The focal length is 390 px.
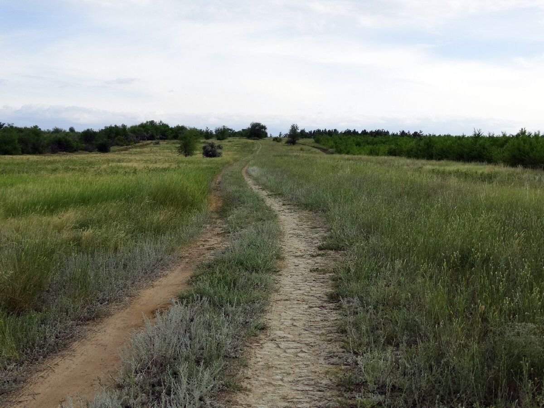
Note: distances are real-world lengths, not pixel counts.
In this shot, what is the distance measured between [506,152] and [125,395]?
37.7 m

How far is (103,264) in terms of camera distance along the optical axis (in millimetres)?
6293

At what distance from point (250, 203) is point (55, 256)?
6.73 metres

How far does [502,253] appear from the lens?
5.06m

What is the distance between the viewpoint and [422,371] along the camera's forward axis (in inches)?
118

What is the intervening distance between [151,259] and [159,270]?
30cm

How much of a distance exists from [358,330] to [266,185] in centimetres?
1425

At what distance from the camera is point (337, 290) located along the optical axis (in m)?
4.97

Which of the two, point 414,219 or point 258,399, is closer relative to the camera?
point 258,399

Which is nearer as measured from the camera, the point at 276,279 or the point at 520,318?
the point at 520,318

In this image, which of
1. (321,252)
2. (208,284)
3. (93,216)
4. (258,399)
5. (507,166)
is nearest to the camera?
(258,399)

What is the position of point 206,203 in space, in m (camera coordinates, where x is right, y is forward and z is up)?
(-2.25, 13.54, 0.02)

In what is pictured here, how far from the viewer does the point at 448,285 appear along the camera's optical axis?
4.48 metres

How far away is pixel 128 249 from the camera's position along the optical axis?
289 inches

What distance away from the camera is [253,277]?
17.6 ft

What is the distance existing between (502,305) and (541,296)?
1.46 feet

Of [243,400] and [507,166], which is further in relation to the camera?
[507,166]

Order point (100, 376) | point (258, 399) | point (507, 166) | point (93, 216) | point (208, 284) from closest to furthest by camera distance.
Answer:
point (258, 399), point (100, 376), point (208, 284), point (93, 216), point (507, 166)

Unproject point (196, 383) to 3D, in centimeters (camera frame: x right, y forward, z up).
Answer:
(-57, 296, -135)

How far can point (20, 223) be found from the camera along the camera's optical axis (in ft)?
26.0

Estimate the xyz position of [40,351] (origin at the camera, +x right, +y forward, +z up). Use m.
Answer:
(-2.33, 3.95, -1.49)

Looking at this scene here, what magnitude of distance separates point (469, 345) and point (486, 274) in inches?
69.3

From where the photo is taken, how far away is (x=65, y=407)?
3.02 m
